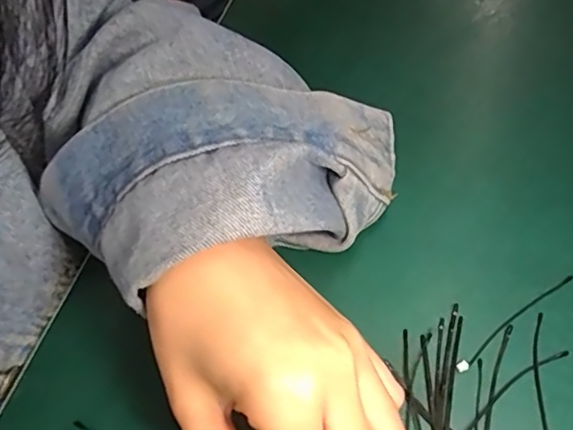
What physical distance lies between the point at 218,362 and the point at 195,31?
162mm

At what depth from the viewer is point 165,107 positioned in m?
0.25

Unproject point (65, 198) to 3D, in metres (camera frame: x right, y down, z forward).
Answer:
(-0.094, -0.007, 0.252)

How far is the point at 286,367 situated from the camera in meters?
0.17

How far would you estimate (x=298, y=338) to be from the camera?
0.604 feet

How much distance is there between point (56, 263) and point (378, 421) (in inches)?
6.76

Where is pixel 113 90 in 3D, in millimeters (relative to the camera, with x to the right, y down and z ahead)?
(-77, -56, 265)

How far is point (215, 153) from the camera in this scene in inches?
8.46

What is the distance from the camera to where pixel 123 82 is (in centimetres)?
26.5

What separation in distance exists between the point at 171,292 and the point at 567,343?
17.2cm

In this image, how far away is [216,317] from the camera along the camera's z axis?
0.613 feet

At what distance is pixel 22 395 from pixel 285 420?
146mm

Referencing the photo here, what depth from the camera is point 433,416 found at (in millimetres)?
229

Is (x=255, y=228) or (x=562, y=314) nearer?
(x=255, y=228)

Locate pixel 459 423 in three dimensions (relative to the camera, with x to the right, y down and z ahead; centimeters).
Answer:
(7.2, 8.7, 22.7)

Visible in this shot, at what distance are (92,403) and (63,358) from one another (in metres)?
0.03

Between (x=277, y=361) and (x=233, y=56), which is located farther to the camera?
(x=233, y=56)

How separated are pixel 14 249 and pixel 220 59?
0.13 m

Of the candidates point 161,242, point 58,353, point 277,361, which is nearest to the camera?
point 277,361

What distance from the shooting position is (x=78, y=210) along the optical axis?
0.24 meters

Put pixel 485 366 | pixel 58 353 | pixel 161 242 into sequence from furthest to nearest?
pixel 58 353
pixel 485 366
pixel 161 242

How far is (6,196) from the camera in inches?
10.21
